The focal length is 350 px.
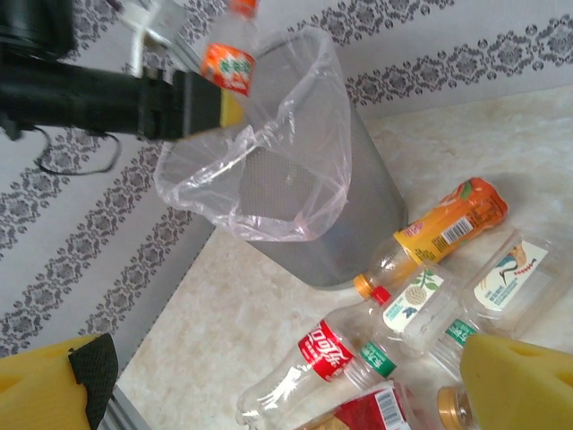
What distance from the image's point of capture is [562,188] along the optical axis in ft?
1.360

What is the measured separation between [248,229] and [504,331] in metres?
0.273

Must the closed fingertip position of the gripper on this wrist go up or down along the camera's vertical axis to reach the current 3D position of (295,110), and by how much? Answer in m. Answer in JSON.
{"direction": "up", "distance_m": 0.132}

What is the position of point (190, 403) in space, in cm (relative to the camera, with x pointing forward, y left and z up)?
(56.7, 15.7, -30.0)

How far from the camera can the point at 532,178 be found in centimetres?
44.5

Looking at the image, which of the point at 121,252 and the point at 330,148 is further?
the point at 121,252

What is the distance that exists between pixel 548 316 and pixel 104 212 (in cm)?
77.7

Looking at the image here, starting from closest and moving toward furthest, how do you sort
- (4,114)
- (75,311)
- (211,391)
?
1. (4,114)
2. (211,391)
3. (75,311)

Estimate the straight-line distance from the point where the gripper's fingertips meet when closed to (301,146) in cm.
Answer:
25.3

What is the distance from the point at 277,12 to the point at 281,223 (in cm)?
46.7

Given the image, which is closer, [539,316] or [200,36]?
[539,316]

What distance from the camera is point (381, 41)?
0.584 m

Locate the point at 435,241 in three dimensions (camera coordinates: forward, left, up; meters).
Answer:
(0.418, -0.177, -0.027)

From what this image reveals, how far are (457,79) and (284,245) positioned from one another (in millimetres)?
408

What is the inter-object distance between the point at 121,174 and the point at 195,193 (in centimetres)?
50.3

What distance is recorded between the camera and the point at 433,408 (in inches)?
14.21

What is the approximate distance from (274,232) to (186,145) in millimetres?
225

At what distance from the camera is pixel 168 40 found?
32.3 centimetres

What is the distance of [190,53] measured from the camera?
83.3 centimetres

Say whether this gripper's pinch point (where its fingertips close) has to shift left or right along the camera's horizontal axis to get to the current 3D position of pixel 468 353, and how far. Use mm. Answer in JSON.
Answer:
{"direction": "right", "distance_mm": 47}

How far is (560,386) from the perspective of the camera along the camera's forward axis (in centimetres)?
6.4

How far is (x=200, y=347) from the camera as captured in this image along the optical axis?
0.635 m

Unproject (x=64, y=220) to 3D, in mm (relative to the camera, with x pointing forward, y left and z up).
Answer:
(703, 448, -4)

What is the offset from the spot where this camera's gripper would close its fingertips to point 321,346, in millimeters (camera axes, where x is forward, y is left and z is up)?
(321, -41, -115)

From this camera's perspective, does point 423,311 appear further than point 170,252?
No

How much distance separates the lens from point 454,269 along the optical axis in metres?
0.435

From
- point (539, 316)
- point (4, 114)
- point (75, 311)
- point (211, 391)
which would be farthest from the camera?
point (75, 311)
